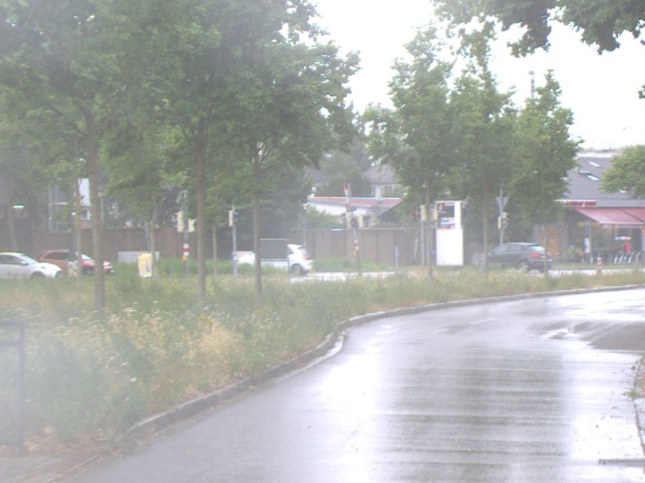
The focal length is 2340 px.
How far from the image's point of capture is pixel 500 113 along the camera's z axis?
59.3 meters

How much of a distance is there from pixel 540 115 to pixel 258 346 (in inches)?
1950

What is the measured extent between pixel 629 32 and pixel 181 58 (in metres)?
11.3

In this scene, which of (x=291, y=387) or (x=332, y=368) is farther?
(x=332, y=368)

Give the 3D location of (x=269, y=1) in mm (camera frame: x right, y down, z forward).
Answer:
(-732, -3323, 32724)

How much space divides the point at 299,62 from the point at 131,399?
1569 cm

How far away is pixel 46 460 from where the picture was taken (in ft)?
53.4

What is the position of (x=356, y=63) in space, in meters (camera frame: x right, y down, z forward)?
(0.57, -3.03, 40.09)

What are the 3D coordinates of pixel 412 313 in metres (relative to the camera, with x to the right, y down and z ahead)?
(1.85, 1.48, 48.67)

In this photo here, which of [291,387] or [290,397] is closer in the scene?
[290,397]

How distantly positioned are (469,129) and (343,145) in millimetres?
26148

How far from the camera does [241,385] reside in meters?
23.0

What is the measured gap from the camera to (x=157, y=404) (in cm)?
1759

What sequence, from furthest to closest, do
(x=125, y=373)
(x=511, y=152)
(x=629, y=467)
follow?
(x=511, y=152), (x=125, y=373), (x=629, y=467)

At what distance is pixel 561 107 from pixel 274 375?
4929cm

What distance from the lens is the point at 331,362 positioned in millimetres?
29799

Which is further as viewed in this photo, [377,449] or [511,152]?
[511,152]

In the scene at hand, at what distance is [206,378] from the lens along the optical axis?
72.3ft

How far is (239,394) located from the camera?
22.2 m

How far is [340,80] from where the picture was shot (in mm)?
39984

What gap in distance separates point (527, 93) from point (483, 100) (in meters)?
6.24

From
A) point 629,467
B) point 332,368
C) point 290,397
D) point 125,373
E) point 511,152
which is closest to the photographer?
point 629,467

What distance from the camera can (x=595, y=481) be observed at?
1579 cm
